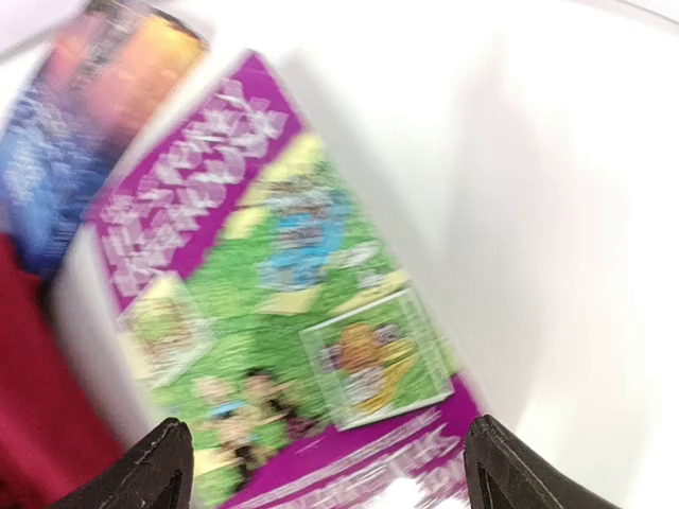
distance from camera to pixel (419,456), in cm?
It's 11.1 cm away.
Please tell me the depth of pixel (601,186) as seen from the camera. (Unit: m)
Estimated at 0.129 m.
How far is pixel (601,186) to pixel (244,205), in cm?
Roughly 15.3 cm in a straight line.
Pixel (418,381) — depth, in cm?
About 11.5 cm.
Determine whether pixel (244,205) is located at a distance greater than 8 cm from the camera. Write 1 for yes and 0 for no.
1
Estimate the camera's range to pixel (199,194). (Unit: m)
About 0.145 m.
